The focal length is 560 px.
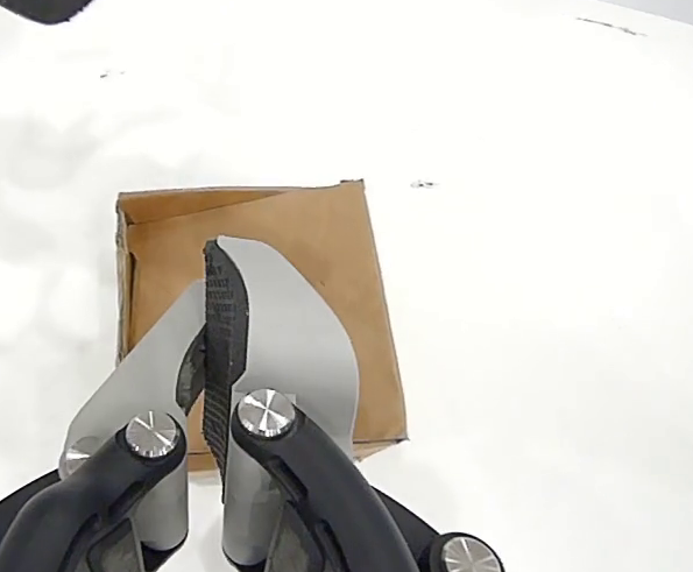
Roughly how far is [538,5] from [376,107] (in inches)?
4.71

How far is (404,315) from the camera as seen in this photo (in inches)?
9.92

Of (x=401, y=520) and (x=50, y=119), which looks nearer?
(x=401, y=520)

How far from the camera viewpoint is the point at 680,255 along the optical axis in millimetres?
279

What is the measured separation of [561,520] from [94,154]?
0.263 m

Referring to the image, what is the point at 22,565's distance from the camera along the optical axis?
60mm

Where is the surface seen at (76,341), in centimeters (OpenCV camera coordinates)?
(-12.3, 2.7, 22.9)

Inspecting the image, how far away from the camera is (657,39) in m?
0.327

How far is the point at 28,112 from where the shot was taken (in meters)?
0.269

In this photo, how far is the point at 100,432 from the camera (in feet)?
0.272

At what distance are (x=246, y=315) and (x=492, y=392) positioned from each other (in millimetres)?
169

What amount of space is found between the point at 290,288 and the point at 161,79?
230 millimetres

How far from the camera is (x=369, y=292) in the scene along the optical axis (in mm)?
166

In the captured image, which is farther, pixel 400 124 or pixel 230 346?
pixel 400 124

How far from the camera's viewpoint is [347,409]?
0.095 m

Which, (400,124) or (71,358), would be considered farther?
(400,124)

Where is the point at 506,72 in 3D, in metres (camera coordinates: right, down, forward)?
(0.079, -0.110, 0.308)
